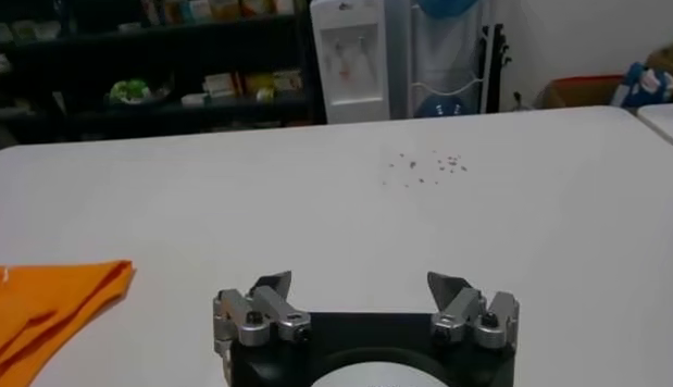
Operator: What distance is there between the surface at (573,291) and the surface at (560,270), in cm?
Robot: 2.5 centimeters
Operator: How far is the surface at (622,53) beyond the surface at (506,170) as seen from the camera, in cm?
Robot: 122.3 centimeters
Operator: Need the camera-distance difference: the surface at (532,154) minus the surface at (573,291). (Unit: cm)
Robot: 17.9 centimeters
Operator: How far off is the surface at (560,270) from whoever took this picture, in cm?
Robot: 32.3 centimeters
